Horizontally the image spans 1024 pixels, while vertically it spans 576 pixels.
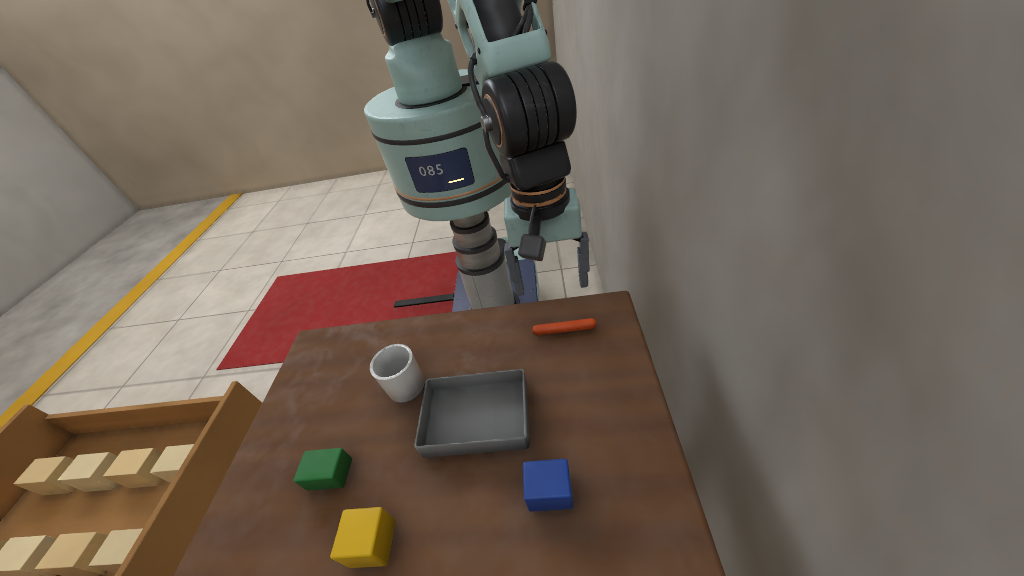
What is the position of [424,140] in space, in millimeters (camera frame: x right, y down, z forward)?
(-190, -320, 833)

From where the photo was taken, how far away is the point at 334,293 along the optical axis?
2.04 m

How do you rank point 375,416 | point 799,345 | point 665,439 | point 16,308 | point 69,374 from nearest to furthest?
point 799,345 → point 665,439 → point 375,416 → point 69,374 → point 16,308

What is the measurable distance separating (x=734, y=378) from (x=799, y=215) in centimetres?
25.9

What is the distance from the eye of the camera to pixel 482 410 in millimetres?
522

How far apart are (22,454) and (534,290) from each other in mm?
2031

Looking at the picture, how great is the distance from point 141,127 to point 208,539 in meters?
3.72

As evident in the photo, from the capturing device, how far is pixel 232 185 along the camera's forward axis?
3201mm

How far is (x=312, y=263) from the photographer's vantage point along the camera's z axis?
2295 millimetres

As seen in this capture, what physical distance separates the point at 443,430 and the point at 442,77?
2.353 ft

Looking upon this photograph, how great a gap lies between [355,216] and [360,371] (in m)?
2.27

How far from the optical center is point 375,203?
2.73 metres

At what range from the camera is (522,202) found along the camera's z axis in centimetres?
42.6

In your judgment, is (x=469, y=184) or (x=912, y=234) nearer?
(x=912, y=234)

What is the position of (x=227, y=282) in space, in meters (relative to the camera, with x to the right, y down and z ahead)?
(-1.702, -0.033, 2.297)

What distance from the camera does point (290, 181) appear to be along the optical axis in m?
3.18

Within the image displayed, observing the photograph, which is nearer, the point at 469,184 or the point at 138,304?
the point at 469,184

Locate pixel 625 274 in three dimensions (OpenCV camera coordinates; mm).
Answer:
(348, -41, 1179)

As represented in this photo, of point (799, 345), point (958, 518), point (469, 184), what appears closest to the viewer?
point (958, 518)

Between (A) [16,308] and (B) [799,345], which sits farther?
(A) [16,308]

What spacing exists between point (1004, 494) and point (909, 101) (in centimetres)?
22.8

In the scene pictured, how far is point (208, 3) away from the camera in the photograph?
2368 millimetres

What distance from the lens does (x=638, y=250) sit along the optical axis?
3.186 feet
